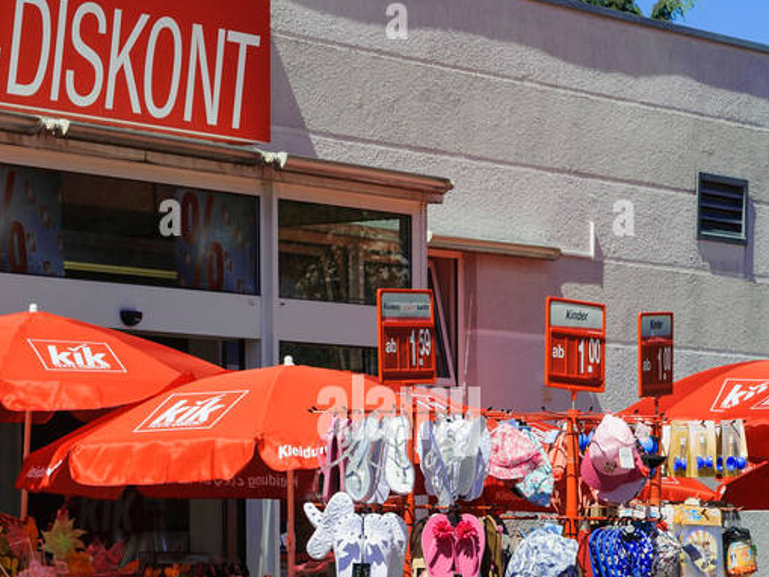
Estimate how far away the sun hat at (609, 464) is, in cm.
921.1
